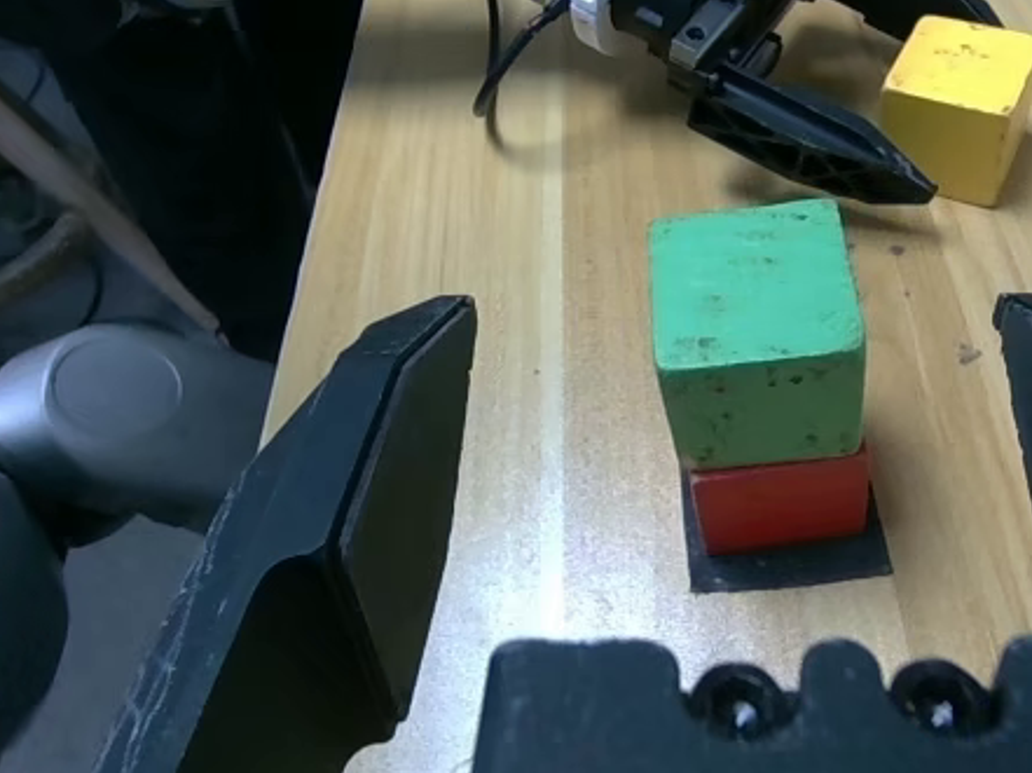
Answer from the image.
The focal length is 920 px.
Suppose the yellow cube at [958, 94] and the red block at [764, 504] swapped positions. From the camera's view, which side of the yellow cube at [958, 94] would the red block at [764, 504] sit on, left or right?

Right

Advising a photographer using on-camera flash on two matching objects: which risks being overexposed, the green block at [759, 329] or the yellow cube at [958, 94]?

The green block

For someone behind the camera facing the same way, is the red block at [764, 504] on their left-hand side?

No

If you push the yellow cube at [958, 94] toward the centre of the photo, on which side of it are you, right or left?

Right

